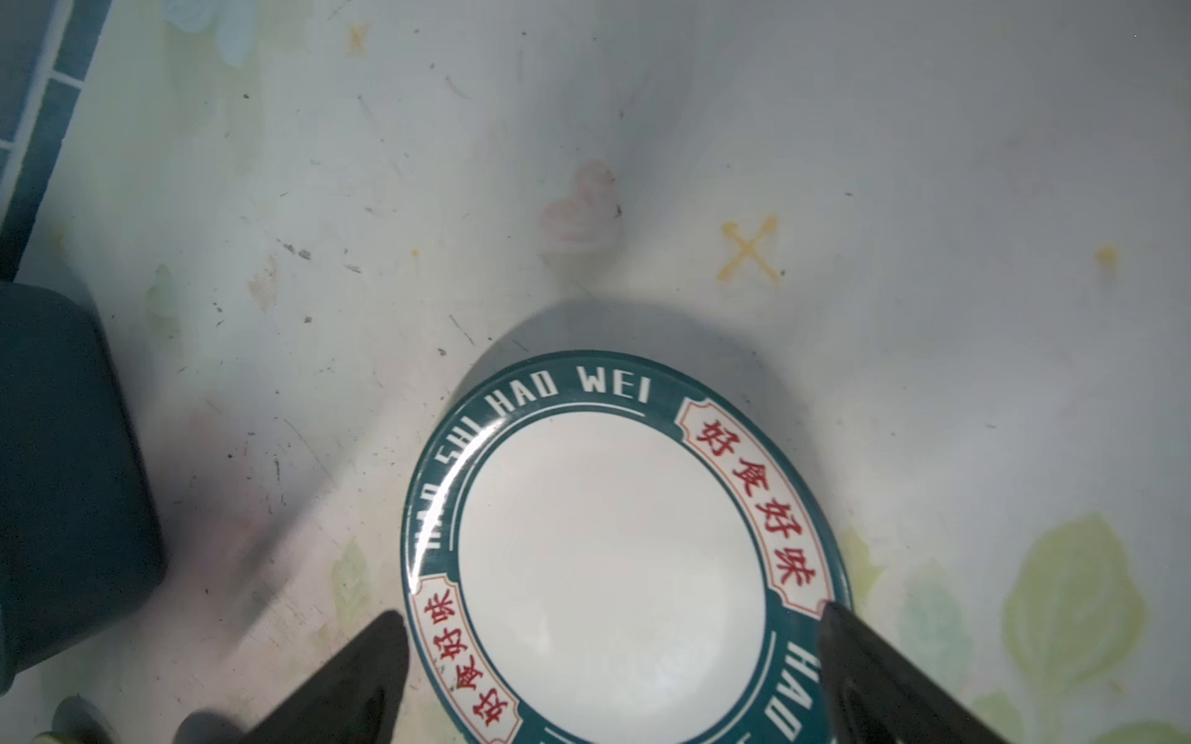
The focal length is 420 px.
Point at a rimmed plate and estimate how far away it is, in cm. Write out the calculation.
Position in the image: (622, 566)
Endpoints: (402, 547), (836, 547)
Apparent size = 836 − 402 = 434 px
Actual size ≈ 17.6 cm
Depth = focal length × actual size ÷ apparent size = 420 × 17.6 ÷ 434 = 17.0 cm
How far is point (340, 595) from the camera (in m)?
0.234
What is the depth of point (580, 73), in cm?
16.5
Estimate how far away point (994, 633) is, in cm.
13.0
